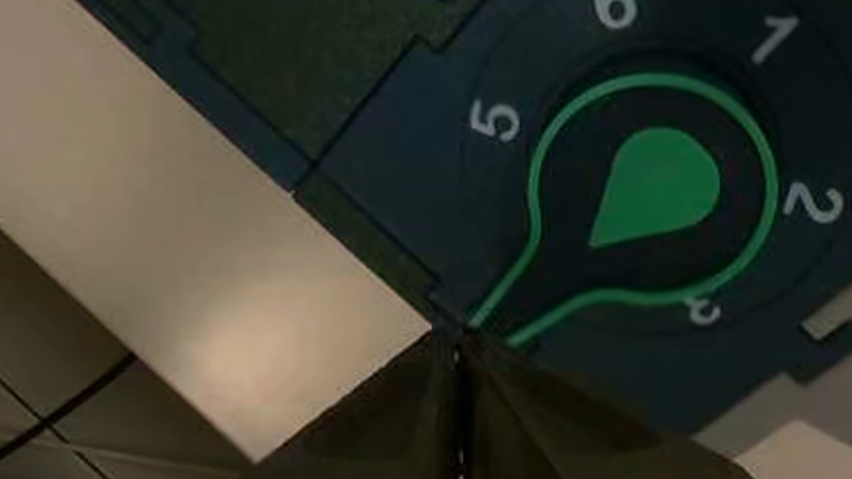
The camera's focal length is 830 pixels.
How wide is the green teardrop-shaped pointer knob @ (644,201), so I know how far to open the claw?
roughly 2 centimeters
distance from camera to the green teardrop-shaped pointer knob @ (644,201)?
roughly 14 centimeters
